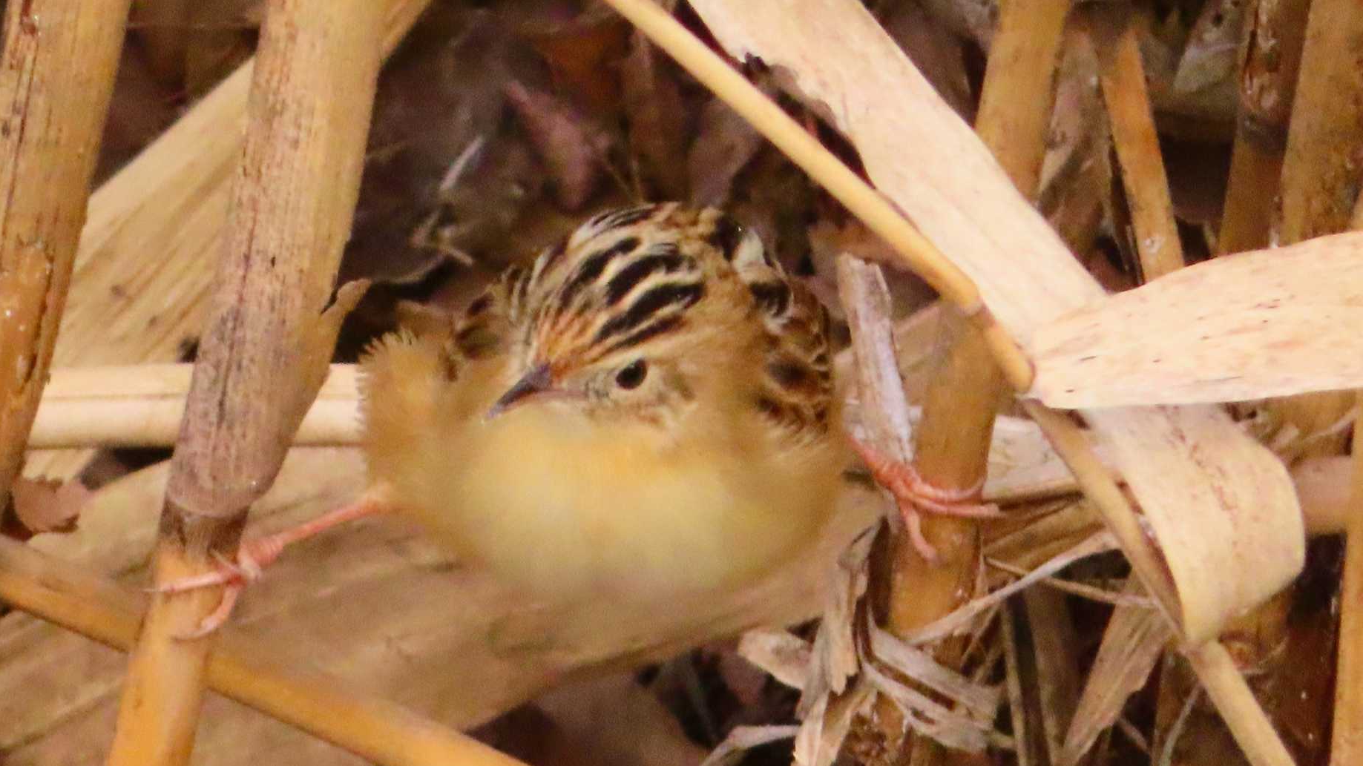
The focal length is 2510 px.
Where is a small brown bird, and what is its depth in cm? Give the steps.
Location: (616, 416)
Edge pixels: (172, 586), (829, 386)
Apparent span = sqrt((829 - 172)^2 + (586 - 386)^2) = 687 px
True span ≈ 6.9 cm
Depth = focal length * true span / apparent span = 2510 * 6.9 / 687 = 25.2 cm
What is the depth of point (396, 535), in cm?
29.2
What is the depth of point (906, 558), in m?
0.20
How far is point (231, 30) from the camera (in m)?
0.33
